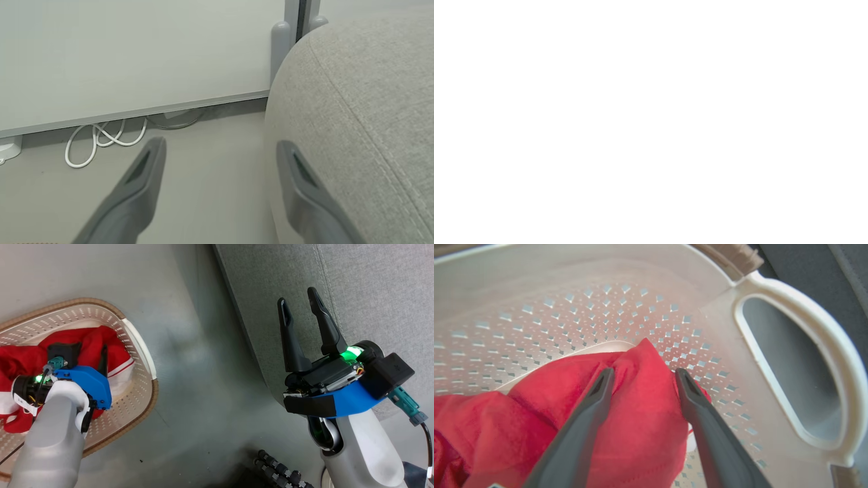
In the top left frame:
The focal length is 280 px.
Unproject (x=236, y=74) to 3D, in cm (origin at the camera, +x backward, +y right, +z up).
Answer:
(-64.3, 4.3, 10.8)

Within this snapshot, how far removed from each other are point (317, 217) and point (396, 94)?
0.528ft

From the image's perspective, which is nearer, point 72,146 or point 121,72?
point 121,72

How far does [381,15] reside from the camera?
0.29 metres

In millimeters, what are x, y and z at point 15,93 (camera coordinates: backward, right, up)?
(-602, -431, 61)

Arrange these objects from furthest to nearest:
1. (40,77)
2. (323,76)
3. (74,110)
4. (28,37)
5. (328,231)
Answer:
(74,110) → (40,77) → (28,37) → (323,76) → (328,231)

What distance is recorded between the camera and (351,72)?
0.753ft

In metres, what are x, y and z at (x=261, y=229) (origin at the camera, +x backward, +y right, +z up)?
(-0.495, 0.080, -0.194)

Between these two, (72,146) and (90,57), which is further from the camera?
(72,146)

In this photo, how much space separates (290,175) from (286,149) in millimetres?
14

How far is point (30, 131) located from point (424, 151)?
30.02 inches

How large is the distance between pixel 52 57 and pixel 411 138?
612 millimetres

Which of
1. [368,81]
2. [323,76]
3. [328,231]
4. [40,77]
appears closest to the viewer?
[328,231]

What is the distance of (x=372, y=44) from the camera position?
0.24 metres

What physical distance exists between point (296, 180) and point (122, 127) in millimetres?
703

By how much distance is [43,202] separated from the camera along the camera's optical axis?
1.919 ft

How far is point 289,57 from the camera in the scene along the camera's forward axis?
33.0 cm

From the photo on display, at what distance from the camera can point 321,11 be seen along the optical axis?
57.4 centimetres

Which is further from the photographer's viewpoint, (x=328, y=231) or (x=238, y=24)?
(x=238, y=24)

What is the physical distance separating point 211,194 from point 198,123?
0.23 meters

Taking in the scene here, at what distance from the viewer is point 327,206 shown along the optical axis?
73 mm

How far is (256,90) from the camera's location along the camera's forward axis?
2.226 feet

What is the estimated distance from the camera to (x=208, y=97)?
67.3 centimetres
